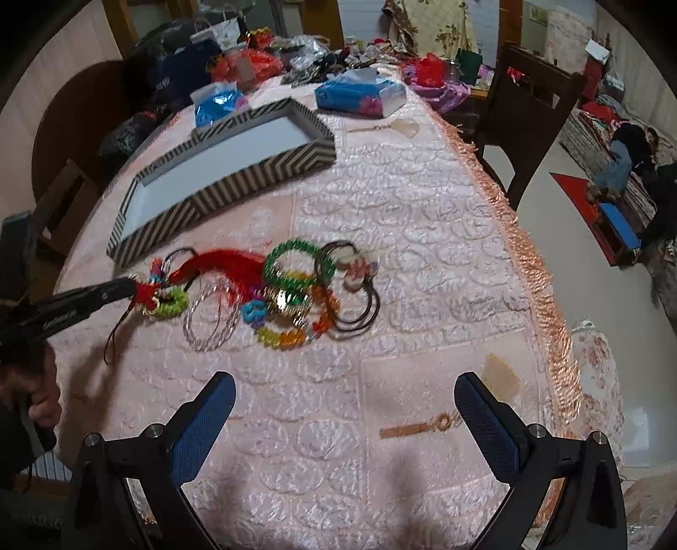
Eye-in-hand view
Along the camera's viewing axis, the surface at <374, 252> is 0.22 m out.
The additional distance from the camera to the surface at <136, 238>, beyond the surface at <273, 290>, is 0.04 m.
Comparing how far the surface at <244, 397> and the surface at <131, 308> are from the camera, the farther is the surface at <131, 308>.
When the surface at <548, 244> and the surface at <210, 309> are compared by camera distance, the farther is the surface at <548, 244>.
